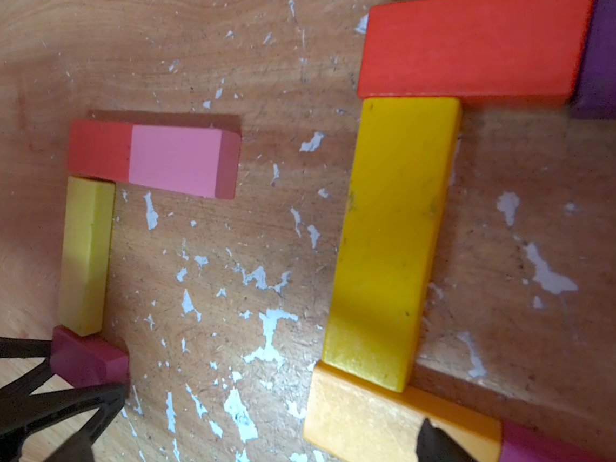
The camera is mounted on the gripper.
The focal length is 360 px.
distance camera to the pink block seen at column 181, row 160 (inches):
7
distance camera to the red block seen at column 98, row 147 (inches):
8
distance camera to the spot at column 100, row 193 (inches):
8
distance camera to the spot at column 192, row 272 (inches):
7
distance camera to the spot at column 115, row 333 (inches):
8
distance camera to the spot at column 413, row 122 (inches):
5
